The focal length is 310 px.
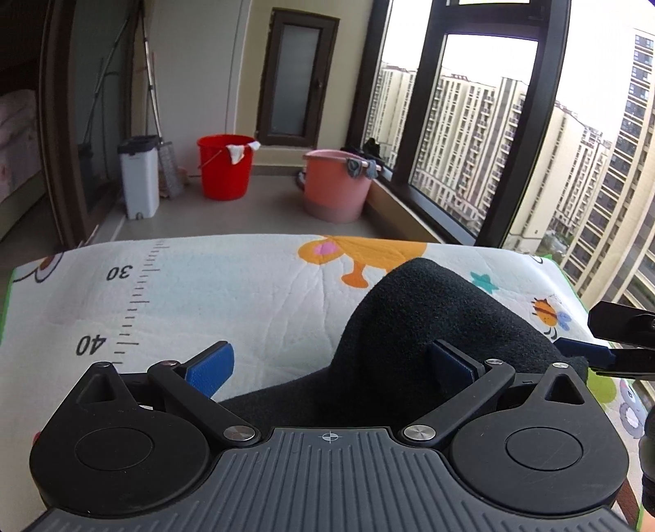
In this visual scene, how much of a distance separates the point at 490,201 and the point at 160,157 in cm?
160.9

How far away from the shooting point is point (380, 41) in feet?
5.22

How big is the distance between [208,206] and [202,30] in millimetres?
1121

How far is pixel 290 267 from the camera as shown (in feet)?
1.07

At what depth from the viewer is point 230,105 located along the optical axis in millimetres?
1650

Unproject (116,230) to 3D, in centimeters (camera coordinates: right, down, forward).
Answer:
(-100.6, -18.8, 118.5)

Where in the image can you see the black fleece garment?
(430, 327)

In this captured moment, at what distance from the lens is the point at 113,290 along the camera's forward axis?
0.798 feet

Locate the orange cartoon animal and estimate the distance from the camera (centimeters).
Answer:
(368,254), 37.7 centimeters

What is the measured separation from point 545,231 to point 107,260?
45.45 inches

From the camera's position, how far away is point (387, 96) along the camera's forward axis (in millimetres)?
1699

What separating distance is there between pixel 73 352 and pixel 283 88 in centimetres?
200.0

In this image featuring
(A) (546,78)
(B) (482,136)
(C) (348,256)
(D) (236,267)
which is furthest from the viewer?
(B) (482,136)

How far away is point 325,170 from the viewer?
1447 mm

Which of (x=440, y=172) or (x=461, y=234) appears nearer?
(x=461, y=234)

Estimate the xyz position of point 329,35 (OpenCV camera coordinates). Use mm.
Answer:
(3, -1531, 1559)

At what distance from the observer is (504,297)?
355mm

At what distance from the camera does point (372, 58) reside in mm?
1678

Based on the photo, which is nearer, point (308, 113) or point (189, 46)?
point (189, 46)

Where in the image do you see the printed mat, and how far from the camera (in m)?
[245, 294], 0.278 m
